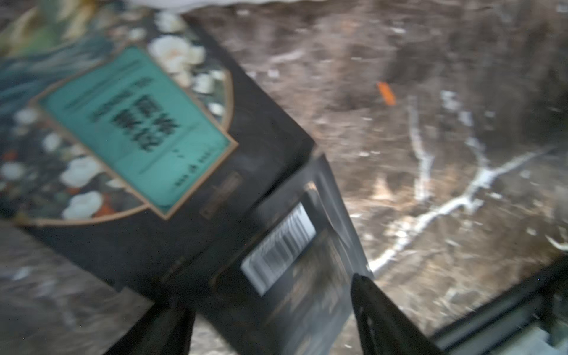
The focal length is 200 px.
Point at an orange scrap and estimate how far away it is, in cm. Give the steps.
Location: (387, 93)
Edge pixels: (381, 82), (393, 105)
Span in the image = √((393 - 381)² + (105 - 82)²) = 26 px
Physical span ≈ 1.6 cm
Distance = focal length × physical span / span in the image = 200 × 1.6 / 26 = 12.3 cm
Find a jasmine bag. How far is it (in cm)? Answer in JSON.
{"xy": [138, 129], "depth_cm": 6.5}
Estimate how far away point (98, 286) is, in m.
0.09
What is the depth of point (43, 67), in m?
0.06
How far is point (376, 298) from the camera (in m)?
0.08
